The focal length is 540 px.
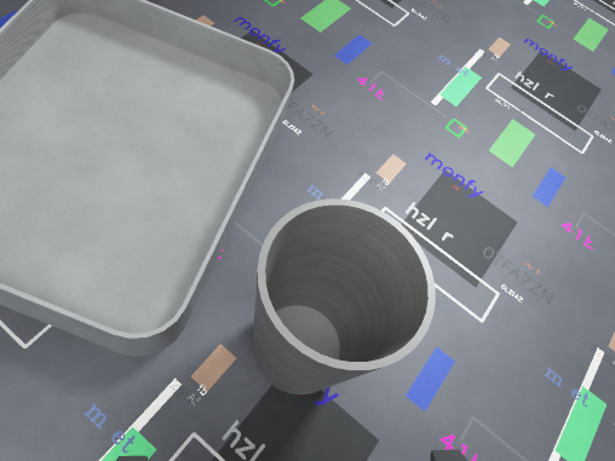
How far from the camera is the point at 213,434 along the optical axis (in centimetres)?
26.4

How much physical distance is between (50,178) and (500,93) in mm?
334

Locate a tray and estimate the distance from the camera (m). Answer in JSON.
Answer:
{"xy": [80, 165], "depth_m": 0.312}

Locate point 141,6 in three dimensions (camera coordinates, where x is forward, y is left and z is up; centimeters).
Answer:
(35.1, 11.2, 15.0)

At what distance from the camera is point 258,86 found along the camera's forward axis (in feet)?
1.218

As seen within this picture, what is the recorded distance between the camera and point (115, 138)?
32.6cm

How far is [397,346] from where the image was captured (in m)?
0.213

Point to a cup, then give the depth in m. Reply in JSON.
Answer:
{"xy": [338, 295], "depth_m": 0.282}

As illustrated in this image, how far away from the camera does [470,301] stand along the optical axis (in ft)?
1.085

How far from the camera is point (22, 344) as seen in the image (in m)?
0.263

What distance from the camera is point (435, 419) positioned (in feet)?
0.959

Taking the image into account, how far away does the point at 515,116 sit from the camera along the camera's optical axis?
16.42 inches

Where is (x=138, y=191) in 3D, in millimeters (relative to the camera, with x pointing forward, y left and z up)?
(313, 100, 23)
